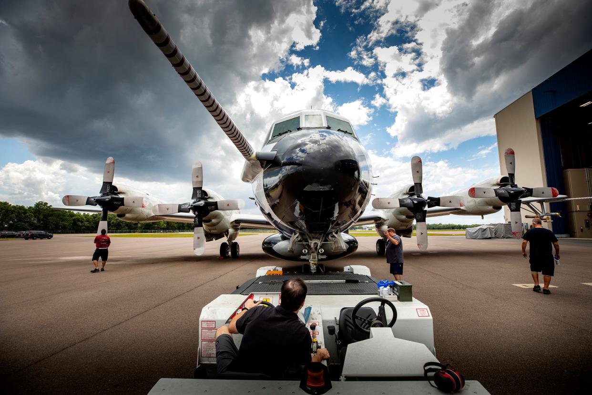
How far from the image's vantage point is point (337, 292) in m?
3.35

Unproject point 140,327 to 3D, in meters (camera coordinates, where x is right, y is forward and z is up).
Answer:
(-2.41, 4.09, -2.01)

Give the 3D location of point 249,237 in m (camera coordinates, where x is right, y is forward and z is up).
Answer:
(-10.32, 58.72, -8.95)

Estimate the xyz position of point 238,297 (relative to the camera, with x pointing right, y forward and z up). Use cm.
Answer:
(-69, 316, -119)

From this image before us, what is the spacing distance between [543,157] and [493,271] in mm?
25988

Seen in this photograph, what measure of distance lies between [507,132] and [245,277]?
116 ft

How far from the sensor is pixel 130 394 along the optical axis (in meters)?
2.35

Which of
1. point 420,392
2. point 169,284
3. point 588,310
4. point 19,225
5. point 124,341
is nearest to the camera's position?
point 420,392

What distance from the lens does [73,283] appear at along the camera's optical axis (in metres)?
7.72

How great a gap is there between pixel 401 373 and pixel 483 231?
38.0m

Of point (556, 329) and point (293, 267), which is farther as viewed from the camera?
point (293, 267)

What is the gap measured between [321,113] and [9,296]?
27.8ft

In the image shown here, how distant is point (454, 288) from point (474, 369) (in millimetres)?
4229

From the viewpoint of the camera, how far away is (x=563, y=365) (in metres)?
2.76

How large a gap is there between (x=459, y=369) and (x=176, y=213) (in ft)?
32.1

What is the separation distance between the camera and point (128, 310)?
197 inches

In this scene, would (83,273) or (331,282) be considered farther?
(83,273)

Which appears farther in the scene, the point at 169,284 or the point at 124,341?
the point at 169,284

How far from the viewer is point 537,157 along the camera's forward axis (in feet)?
87.1

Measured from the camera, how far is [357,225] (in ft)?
36.1

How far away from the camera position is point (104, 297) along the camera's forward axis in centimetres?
601

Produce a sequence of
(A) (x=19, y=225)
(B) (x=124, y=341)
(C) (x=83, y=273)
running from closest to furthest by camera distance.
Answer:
(B) (x=124, y=341), (C) (x=83, y=273), (A) (x=19, y=225)

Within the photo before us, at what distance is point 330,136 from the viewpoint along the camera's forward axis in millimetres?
3936
